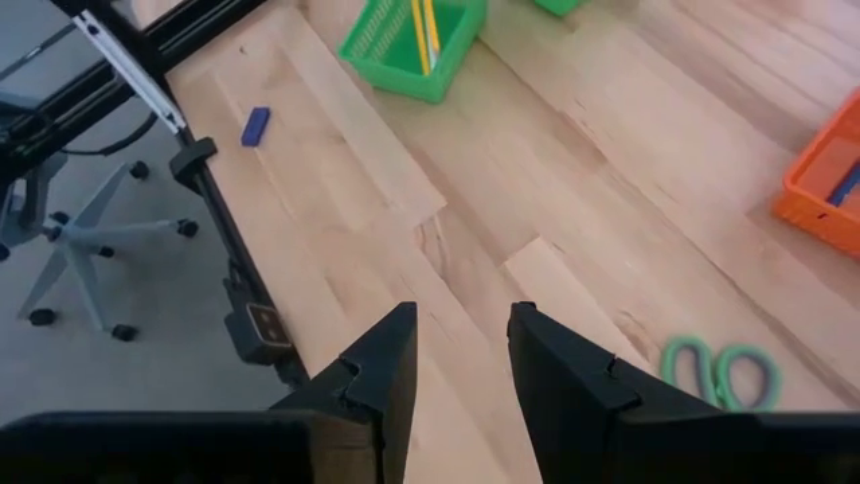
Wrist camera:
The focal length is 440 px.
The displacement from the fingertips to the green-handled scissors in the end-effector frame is twenty centimetres right, fifteen centimetres down and seventeen centimetres forward.
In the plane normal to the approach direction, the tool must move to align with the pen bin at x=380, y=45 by six centimetres left and nine centimetres up.
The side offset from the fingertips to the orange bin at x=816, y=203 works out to twenty-five centimetres right.
